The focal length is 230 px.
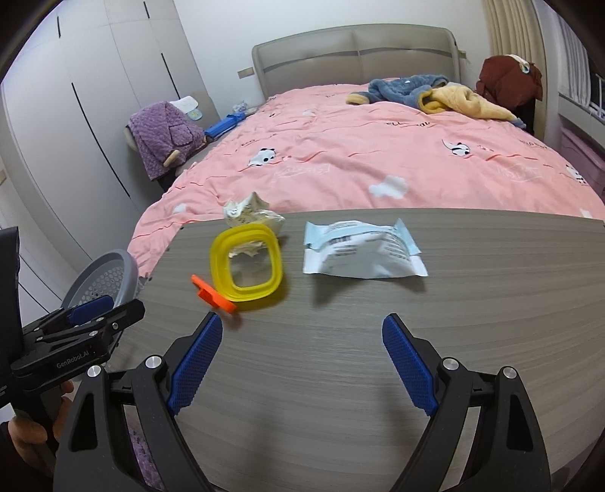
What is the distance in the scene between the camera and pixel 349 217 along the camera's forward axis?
0.884ft

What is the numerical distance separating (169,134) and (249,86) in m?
1.316

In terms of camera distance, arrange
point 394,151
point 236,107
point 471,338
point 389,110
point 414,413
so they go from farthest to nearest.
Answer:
point 236,107
point 389,110
point 394,151
point 471,338
point 414,413

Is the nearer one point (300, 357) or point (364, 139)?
point (300, 357)

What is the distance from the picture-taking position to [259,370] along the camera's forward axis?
0.173 metres

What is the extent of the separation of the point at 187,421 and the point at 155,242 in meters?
0.577

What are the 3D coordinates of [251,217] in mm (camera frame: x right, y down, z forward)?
(-56, -39, 250)

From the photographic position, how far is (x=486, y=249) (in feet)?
0.621

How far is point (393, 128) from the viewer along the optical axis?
59.0cm

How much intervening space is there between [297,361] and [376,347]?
64 millimetres

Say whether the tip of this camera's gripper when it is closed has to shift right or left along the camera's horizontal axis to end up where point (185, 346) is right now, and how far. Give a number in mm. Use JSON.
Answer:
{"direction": "left", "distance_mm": 49}

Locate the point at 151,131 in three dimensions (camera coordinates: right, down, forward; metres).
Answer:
(-0.872, -0.703, 0.988)

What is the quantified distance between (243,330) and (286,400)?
7.8 cm

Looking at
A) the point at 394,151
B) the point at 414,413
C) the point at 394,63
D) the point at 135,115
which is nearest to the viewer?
the point at 414,413

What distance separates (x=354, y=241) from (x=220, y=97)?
2.687 m

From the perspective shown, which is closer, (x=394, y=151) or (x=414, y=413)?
(x=414, y=413)

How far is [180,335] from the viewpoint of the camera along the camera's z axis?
0.698 ft

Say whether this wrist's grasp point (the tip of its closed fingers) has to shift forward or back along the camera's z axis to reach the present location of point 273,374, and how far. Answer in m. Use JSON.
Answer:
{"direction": "forward", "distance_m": 0.039}

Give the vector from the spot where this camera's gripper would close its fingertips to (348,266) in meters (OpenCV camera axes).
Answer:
(0.039, -0.025, 0.070)

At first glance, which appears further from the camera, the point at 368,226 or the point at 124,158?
the point at 124,158

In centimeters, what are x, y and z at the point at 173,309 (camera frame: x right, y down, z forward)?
(-15.4, 6.6, 24.1)

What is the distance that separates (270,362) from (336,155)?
0.488m

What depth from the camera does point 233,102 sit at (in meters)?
2.064

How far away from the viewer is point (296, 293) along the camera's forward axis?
0.715 feet

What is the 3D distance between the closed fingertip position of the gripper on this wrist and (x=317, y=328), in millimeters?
66

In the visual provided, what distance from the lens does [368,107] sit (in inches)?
33.35

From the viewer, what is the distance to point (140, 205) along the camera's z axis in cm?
133.5
